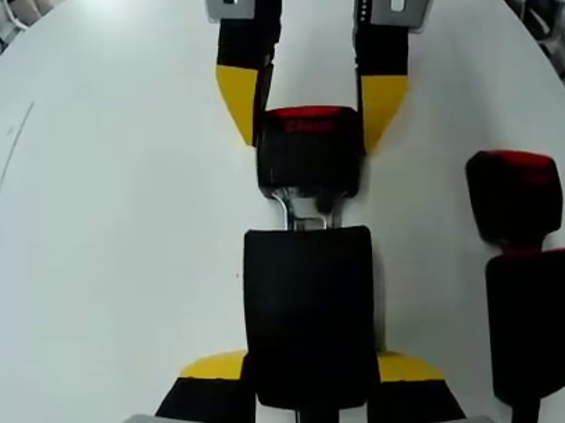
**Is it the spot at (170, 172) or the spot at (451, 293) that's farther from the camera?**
spot at (170, 172)

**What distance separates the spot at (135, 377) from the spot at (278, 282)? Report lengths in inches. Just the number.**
4.5

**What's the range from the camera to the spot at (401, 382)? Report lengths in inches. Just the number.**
2.9

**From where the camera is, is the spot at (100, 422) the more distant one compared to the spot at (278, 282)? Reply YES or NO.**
YES

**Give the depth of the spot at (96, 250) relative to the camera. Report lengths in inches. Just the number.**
6.4

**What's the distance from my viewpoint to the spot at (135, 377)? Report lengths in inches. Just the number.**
5.3

